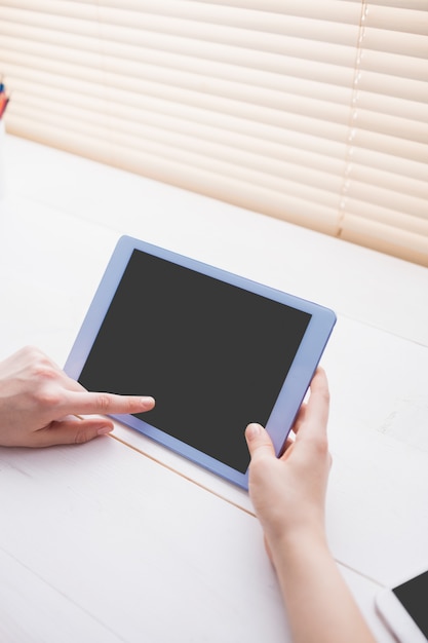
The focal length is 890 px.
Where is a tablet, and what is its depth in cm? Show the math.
Position in the image: (198, 353)
Edges: (91, 304), (301, 401)
Span in pixels = sqrt((301 - 91)**2 + (401 - 304)**2) = 231 px
True span ~ 23.0 cm
Depth = focal length * true span / span in pixels = 890 * 23.0 / 231 = 88.6 cm
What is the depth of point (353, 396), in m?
0.931
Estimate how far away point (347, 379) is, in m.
0.947
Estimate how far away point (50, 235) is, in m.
1.150
